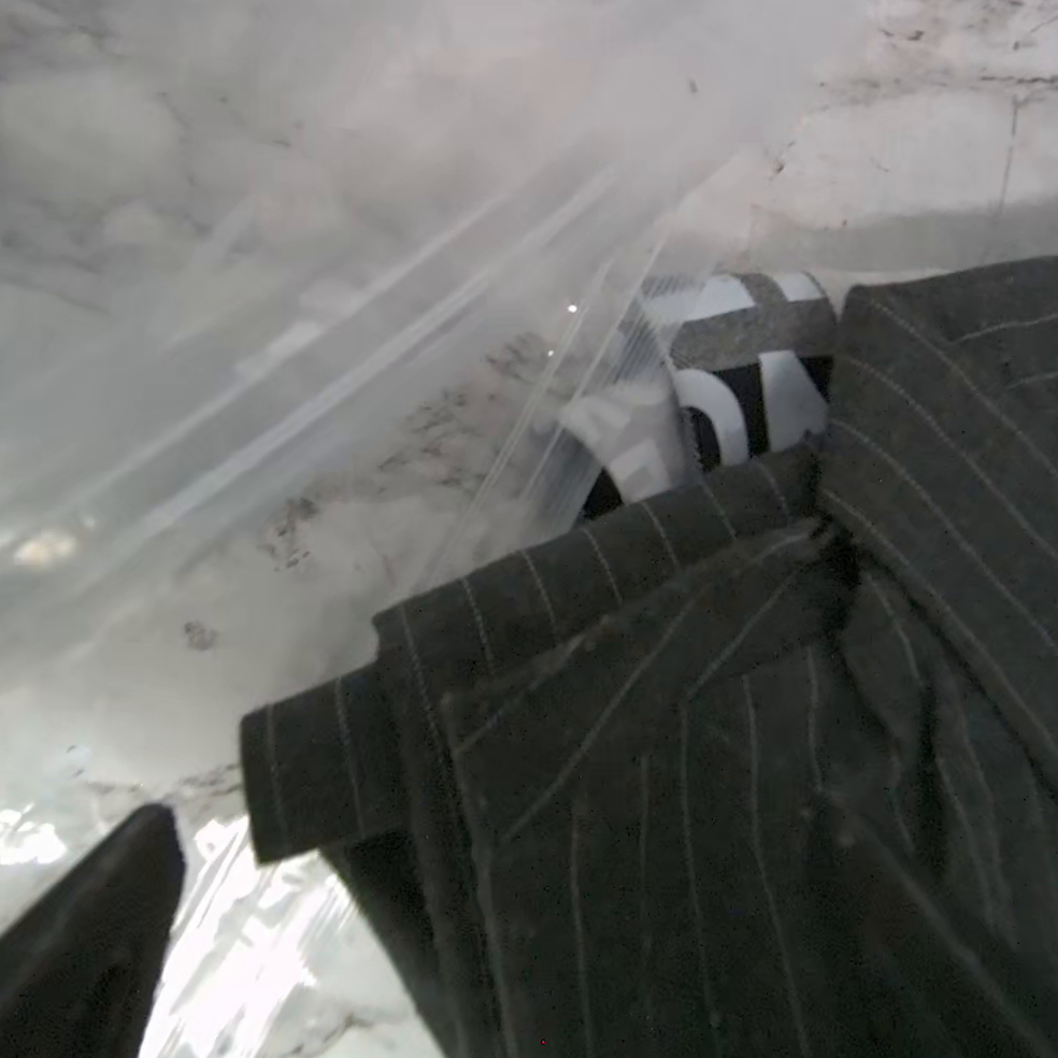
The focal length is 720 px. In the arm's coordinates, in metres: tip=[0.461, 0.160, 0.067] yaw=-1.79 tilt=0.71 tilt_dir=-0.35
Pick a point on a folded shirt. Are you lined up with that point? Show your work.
Folded shirt: pixel (943, 712)
Spot straight below the gripper: (489, 825)
Gap right in the image ≈ 0.078 m
Gap up in the image ≈ 0.015 m
Image right, in the arm's axes = (cos(yaw), sin(yaw)) = (cos(-1.79), sin(-1.79)) = (-0.217, -0.976)
Image up, in the arm's axes = (-sin(yaw), cos(yaw)) = (0.976, -0.217)
Move = gap right * image right + gap up * image up = 0.078 * (-0.217, -0.976) + 0.015 * (0.976, -0.217) = (-0.002, -0.079) m
Goal = tip + move = (0.461, 0.160) + (-0.002, -0.079) = (0.459, 0.081) m
Distance to move = sqrt((-0.002)^2 + (-0.079)^2) = 0.079 m
Lined up (within 0.02 m)? 0.079 >= 0.02, so no
